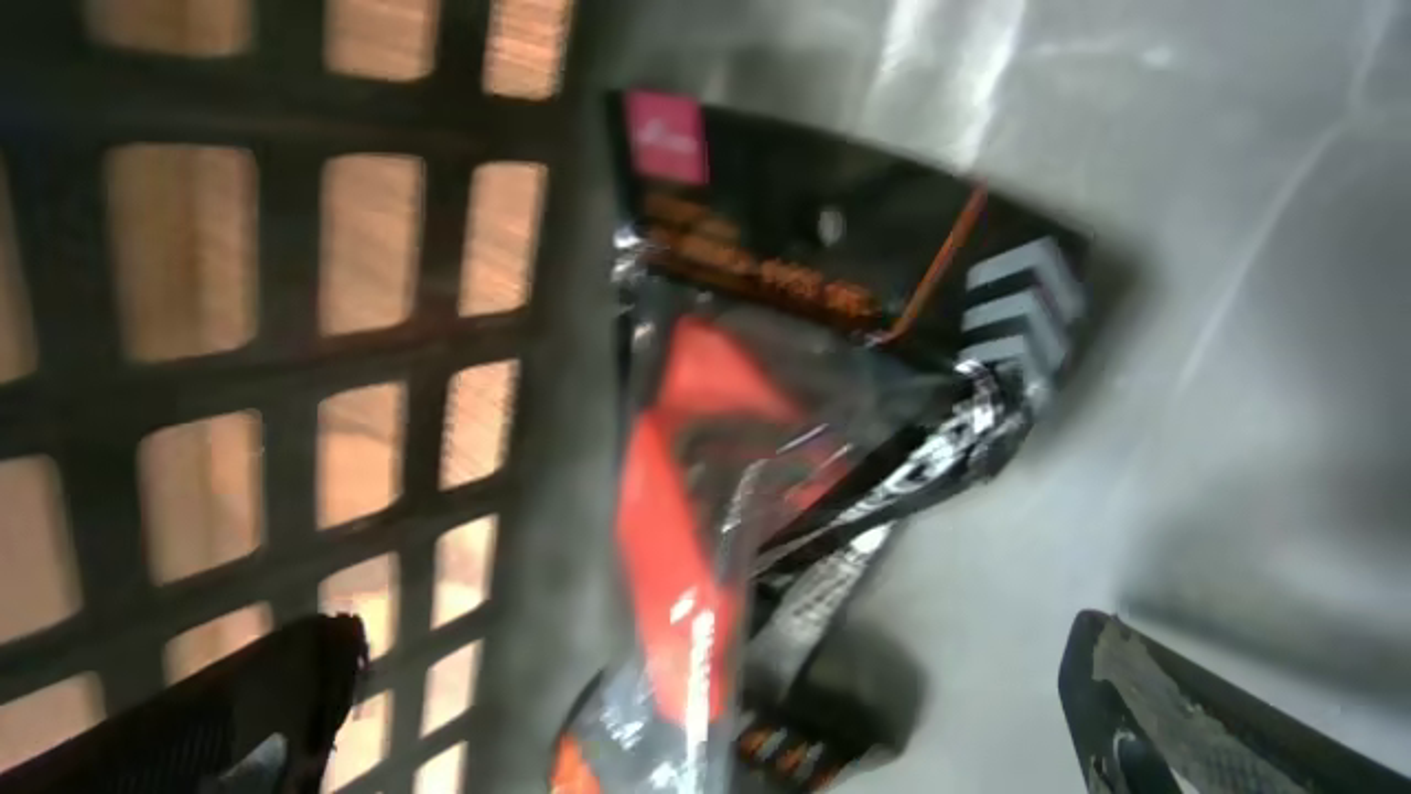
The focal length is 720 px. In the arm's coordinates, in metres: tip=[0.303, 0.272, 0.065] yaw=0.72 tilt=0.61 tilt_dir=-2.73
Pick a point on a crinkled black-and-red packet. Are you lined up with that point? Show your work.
Crinkled black-and-red packet: pixel (750, 442)
Going straight down, the gripper lands at: (790, 570)
Offset right in the image ~ -0.007 m
Offset up in the image ~ 0.021 m
Image right, in the arm's axes = (cos(yaw), sin(yaw)) = (cos(0.72), sin(0.72)) = (0.752, 0.659)
Image up, in the arm's axes = (-sin(yaw), cos(yaw)) = (-0.659, 0.752)
Move = offset right * image right + offset up * image up = -0.007 * (0.752, 0.659) + 0.021 * (-0.659, 0.752) = (-0.019, 0.011) m
Goal = tip + move = (0.303, 0.272) + (-0.019, 0.011) = (0.284, 0.283) m
Distance to move = sqrt((-0.019)**2 + 0.011**2) = 0.022 m
Lined up (within 0.02 m)? 0.022 >= 0.02, so no
